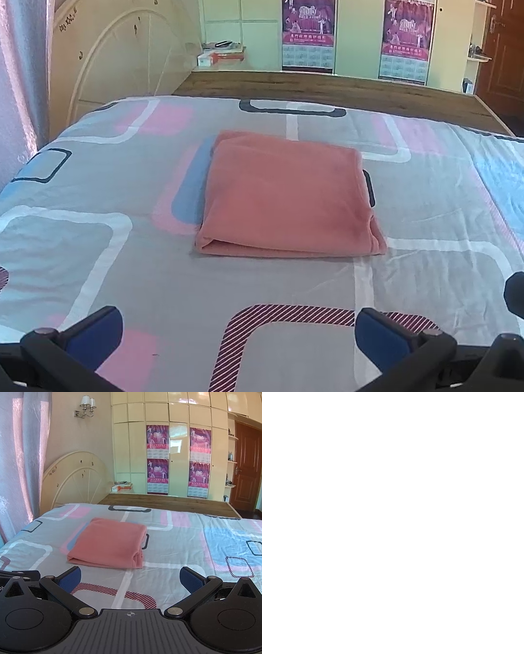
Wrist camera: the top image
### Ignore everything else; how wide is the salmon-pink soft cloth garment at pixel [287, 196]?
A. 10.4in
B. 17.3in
A

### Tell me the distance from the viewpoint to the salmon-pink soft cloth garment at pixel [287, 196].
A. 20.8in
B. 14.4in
A

